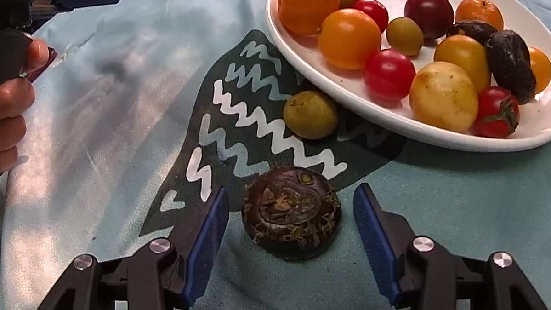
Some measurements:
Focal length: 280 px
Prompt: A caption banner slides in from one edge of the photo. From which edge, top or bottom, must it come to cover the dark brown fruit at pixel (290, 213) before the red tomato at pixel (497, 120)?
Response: bottom

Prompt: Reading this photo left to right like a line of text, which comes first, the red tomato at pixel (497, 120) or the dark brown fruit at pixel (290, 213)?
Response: the dark brown fruit

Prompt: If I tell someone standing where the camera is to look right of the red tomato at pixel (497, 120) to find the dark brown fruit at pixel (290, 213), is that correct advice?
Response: no

